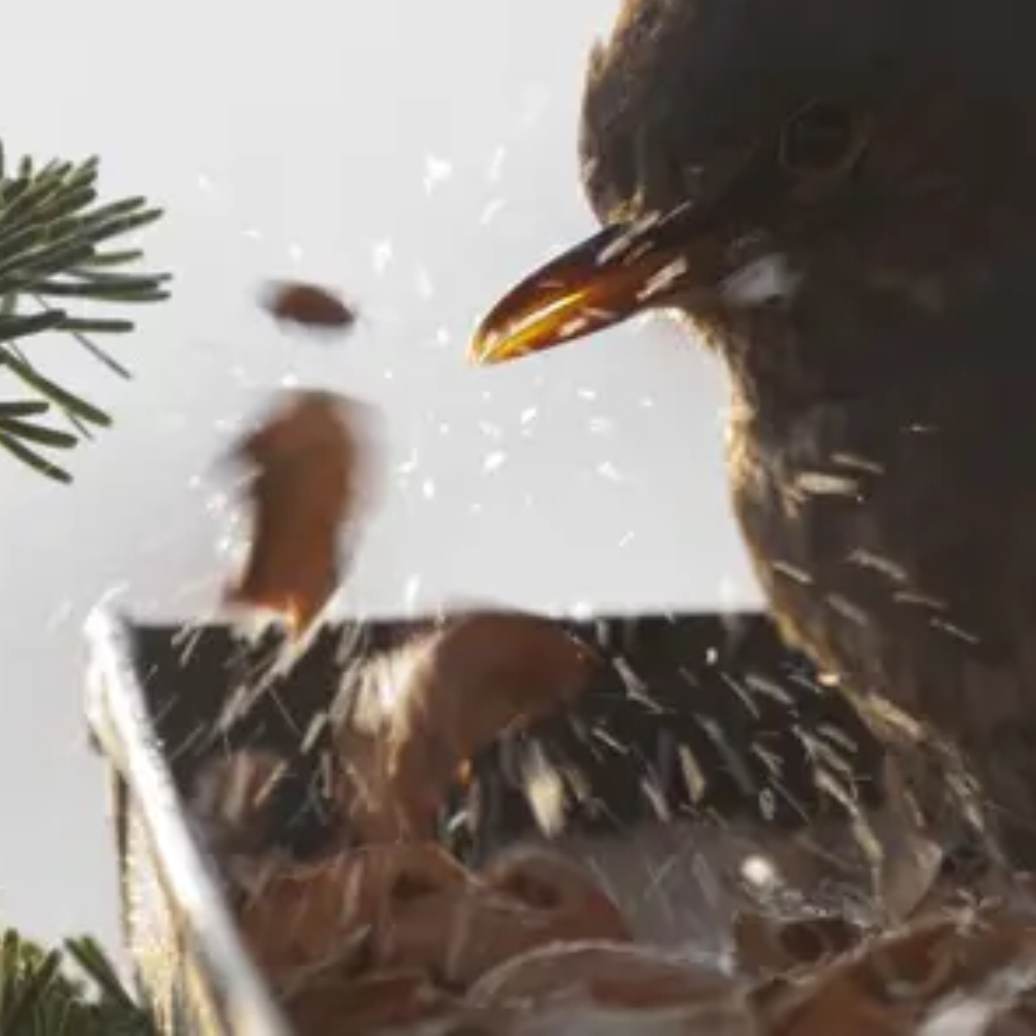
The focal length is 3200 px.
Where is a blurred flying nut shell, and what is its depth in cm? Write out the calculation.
Location: (299, 505)
Endpoints: (292, 631), (316, 393)
Size in pixels = √((316 − 292)² + (631 − 393)²) = 239 px
Physical size ≈ 2.1 cm
Distance from the camera = focal length × physical size / size in pixels = 3200 × 2.1 / 239 = 28.1 cm
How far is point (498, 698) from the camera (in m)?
0.264
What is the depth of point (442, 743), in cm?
25.6
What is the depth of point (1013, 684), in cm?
21.2
